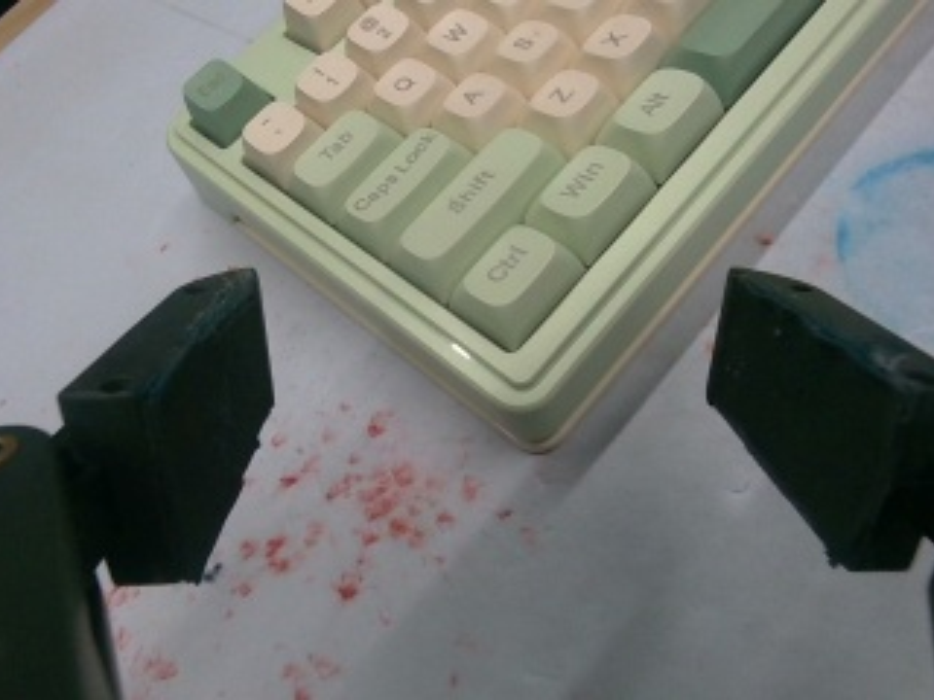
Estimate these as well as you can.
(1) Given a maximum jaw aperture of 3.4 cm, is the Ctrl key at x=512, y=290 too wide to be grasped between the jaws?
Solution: no
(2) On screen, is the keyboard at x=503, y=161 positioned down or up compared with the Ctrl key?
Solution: up
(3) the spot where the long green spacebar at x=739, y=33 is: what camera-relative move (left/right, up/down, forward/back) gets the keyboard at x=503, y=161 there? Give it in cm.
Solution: right 4.9, up 2.7, back 0.2
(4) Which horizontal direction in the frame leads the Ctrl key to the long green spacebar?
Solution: right
